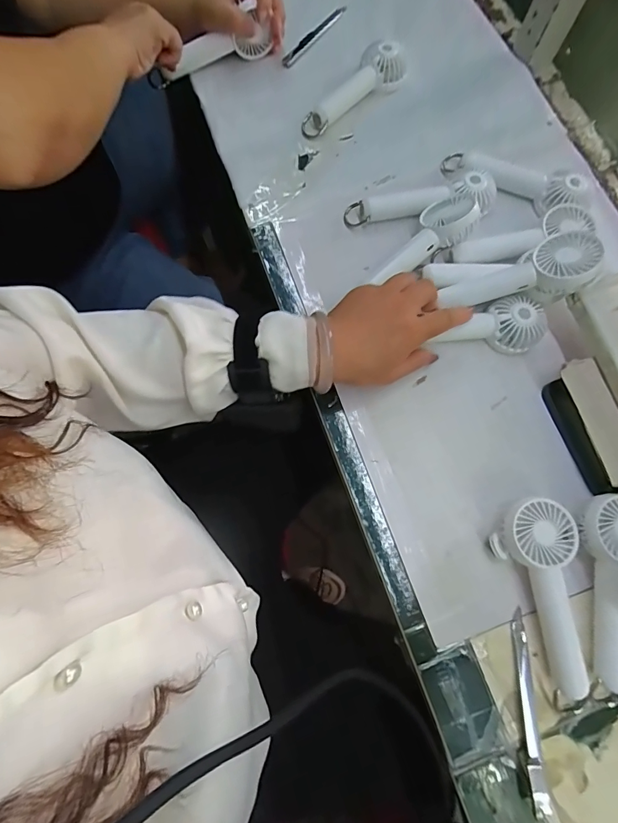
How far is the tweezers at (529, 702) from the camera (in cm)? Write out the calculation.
Edges: (513, 618), (548, 822)
Physical size parallel to the image plane ~ 16.5 cm
Size in pixels = sqrt((548 - 513)**2 + (822 - 618)**2) = 207 px
Focal length ~ 410 px
Depth = focal length * physical size / size in pixels = 410 * 16.5 / 207 = 32.7 cm
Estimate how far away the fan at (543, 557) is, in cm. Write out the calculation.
Edges: (506, 513), (590, 690)
Physical size parallel to the image plane ~ 16.2 cm
Size in pixels = sqrt((590 - 506)**2 + (690 - 513)**2) = 196 px
Depth = focal length * physical size / size in pixels = 410 * 16.2 / 196 = 33.9 cm
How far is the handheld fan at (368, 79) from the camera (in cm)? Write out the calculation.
Edges: (301, 125), (404, 57)
Physical size parallel to the image plane ~ 14.8 cm
Size in pixels = sqrt((404 - 301)**2 + (125 - 57)**2) = 123 px
Depth = focal length * physical size / size in pixels = 410 * 14.8 / 123 = 49.3 cm
